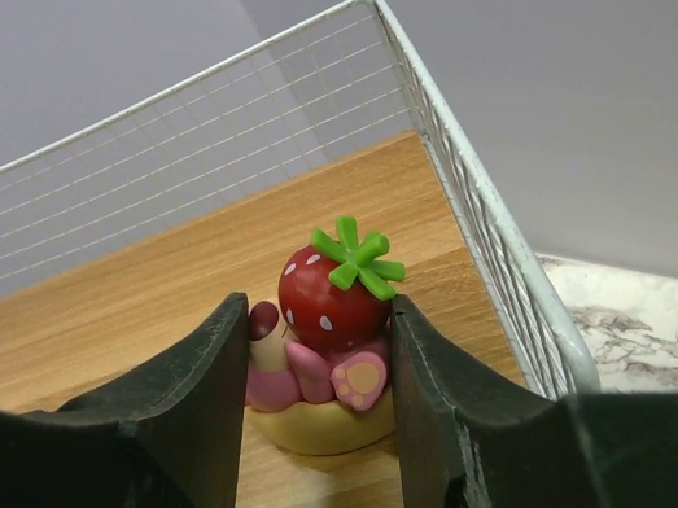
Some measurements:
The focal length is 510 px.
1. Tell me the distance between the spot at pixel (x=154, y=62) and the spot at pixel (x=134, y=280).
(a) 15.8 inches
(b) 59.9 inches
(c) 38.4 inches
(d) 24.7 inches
(a) 15.8 inches
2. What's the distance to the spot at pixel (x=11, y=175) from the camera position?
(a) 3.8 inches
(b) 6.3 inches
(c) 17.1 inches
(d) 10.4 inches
(d) 10.4 inches
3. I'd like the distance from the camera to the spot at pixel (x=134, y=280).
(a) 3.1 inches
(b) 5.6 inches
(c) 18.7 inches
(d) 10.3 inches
(d) 10.3 inches
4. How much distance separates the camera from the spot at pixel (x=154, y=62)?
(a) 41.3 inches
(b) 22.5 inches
(b) 22.5 inches
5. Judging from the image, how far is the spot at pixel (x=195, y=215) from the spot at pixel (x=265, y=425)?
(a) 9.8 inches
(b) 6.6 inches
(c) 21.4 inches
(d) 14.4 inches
(b) 6.6 inches
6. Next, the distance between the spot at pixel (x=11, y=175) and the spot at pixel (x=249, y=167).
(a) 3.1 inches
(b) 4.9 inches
(b) 4.9 inches
